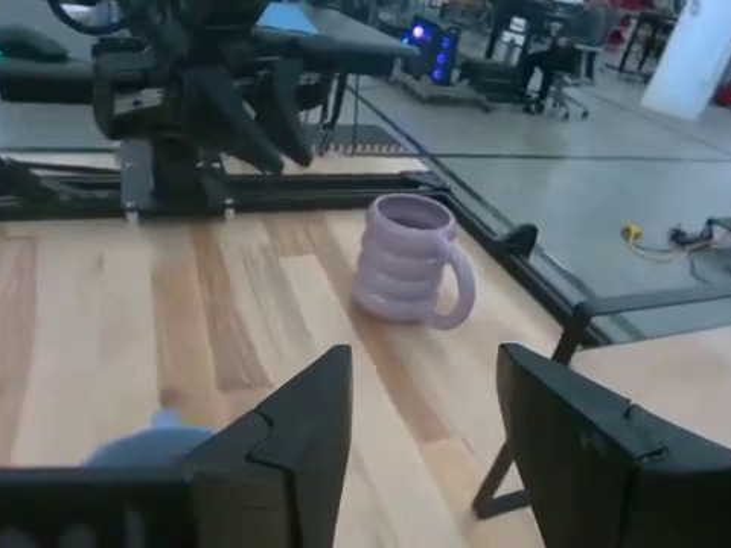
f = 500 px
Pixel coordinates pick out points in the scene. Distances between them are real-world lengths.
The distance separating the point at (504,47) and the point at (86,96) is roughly 15.8 ft.
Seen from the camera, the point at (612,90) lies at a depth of 18.9 ft.
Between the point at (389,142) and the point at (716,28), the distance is 12.0 ft.
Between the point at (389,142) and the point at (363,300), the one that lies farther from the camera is the point at (389,142).
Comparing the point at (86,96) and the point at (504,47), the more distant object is the point at (504,47).
